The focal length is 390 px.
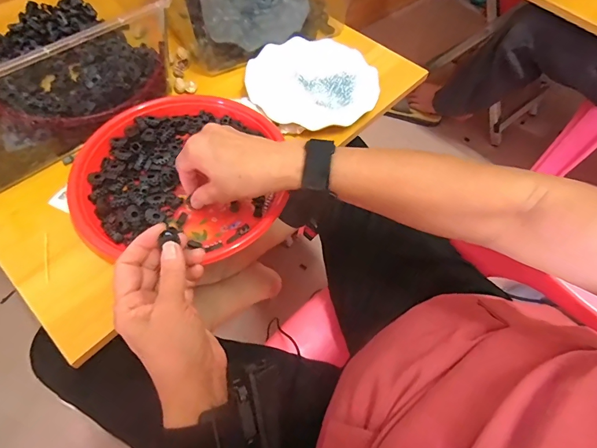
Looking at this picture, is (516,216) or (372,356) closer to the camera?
(516,216)

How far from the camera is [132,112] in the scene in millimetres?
486

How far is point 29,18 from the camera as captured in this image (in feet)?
1.83

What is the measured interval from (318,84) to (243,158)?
267 mm

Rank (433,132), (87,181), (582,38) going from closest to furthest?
1. (87,181)
2. (582,38)
3. (433,132)

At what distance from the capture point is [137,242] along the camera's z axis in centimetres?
31.9

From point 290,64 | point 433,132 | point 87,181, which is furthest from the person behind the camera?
point 433,132

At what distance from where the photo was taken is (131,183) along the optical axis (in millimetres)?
449

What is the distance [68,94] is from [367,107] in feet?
1.35

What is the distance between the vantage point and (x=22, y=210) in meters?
0.45

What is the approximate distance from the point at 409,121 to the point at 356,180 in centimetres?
101.0

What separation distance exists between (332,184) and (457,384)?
0.621 feet

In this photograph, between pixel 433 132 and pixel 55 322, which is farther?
pixel 433 132

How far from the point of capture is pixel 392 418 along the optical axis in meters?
0.33

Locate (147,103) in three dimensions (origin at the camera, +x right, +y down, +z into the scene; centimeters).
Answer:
(-19.3, -15.5, 49.0)

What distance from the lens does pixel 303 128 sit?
0.49 meters

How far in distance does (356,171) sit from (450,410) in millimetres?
200

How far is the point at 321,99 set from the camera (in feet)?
1.80

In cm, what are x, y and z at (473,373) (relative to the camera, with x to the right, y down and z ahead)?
(13.9, 11.8, 32.0)

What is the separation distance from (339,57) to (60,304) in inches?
18.98

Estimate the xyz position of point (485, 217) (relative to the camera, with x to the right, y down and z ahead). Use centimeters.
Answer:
(15.2, -0.6, 31.9)

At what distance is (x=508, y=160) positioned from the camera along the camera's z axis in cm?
133.8

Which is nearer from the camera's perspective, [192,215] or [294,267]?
[192,215]
